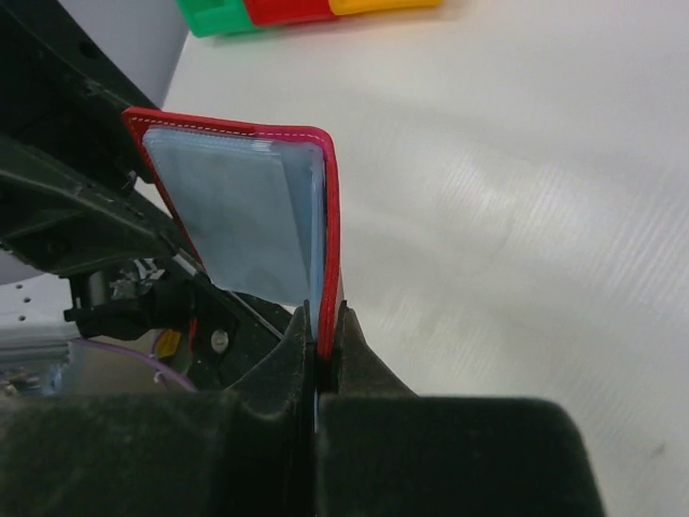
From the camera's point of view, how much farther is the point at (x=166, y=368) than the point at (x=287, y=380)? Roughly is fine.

~484 millimetres

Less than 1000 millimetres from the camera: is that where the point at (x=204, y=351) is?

yes

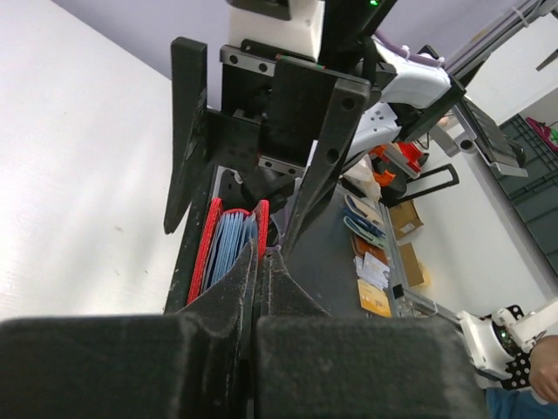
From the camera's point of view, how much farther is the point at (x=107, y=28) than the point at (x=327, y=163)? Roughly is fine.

~437 millimetres

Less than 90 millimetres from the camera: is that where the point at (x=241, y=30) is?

no

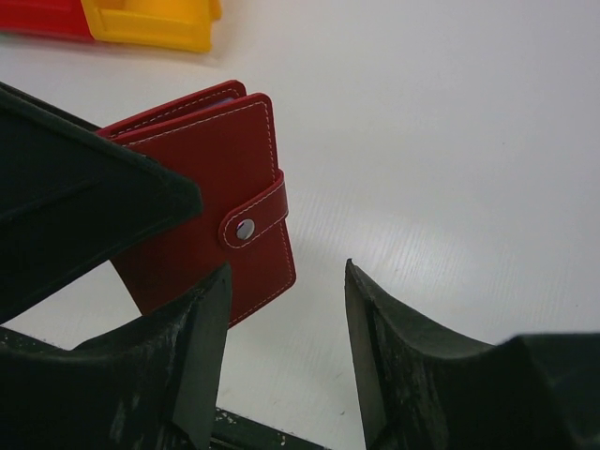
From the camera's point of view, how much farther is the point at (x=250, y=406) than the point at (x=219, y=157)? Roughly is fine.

~216 millimetres

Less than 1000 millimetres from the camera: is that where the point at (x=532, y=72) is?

yes

